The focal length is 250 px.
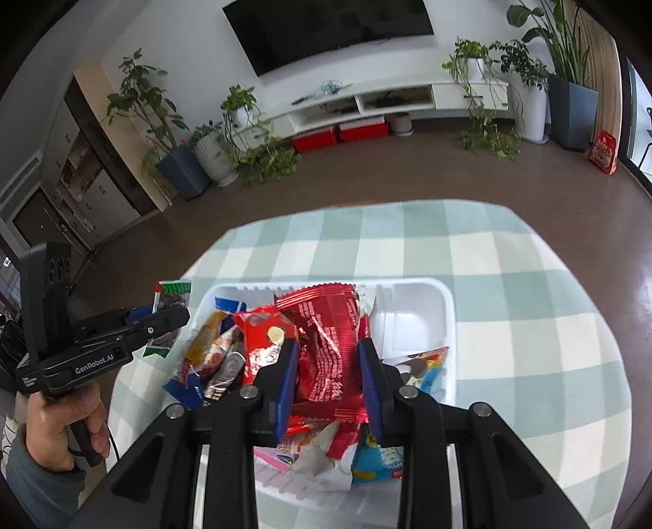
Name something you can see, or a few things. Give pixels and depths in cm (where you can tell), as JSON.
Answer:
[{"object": "round table", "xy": [509, 260], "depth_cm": 21.0}, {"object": "black TV", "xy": [326, 29]}, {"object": "low white media shelf", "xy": [366, 99], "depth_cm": 138.9}]

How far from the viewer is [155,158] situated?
1856 millimetres

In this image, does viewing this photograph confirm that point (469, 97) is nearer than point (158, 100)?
Yes

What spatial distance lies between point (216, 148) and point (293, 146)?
635 millimetres

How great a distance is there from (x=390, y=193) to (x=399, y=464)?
118.4 centimetres

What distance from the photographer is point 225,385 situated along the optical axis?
0.598 ft

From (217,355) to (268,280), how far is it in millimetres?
130

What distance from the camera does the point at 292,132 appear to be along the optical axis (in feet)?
5.084

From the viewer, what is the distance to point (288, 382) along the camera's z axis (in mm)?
85

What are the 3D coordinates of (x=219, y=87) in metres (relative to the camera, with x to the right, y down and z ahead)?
(-0.882, -1.607, 1.442)

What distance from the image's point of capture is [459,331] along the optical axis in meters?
0.193

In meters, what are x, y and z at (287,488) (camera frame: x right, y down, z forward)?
(-0.028, 0.149, 0.133)

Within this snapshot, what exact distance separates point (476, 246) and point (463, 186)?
1.013 m

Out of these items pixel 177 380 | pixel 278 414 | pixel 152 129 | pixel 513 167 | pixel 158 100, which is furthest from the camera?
pixel 152 129

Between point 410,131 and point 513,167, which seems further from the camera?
point 410,131

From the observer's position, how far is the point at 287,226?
0.356m

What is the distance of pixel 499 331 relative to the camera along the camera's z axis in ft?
0.584

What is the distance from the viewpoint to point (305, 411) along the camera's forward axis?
10.9 centimetres
